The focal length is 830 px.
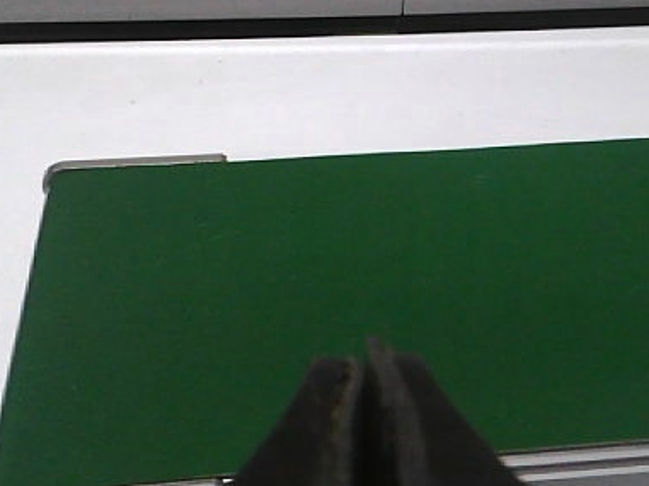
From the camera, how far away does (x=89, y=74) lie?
528mm

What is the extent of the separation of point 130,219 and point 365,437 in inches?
10.32

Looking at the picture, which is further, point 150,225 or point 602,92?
point 602,92

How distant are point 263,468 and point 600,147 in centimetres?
33.0

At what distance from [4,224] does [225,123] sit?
135mm

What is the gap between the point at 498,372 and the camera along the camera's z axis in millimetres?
305

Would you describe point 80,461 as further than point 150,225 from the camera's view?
No

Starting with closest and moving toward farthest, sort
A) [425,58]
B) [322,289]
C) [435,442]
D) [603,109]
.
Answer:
[435,442]
[322,289]
[603,109]
[425,58]

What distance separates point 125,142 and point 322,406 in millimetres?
409

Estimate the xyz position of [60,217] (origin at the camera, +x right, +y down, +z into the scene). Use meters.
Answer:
(-0.111, -0.011, 0.358)

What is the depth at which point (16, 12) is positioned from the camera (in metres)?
0.54

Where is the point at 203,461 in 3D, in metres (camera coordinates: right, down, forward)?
(-0.040, 0.073, 0.285)

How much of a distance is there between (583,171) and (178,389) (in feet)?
0.66

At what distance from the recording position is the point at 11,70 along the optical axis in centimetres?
52.9

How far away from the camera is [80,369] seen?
0.31m

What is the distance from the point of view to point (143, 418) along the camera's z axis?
11.68 inches

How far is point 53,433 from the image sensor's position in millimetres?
294

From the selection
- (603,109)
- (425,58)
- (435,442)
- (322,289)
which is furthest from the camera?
(425,58)

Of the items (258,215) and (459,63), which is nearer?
(258,215)

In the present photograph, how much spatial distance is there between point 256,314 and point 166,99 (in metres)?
0.23

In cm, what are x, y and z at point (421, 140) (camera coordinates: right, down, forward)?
(5.7, -6.0, 48.7)

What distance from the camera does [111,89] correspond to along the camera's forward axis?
0.52 m

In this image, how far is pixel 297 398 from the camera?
10.5 centimetres
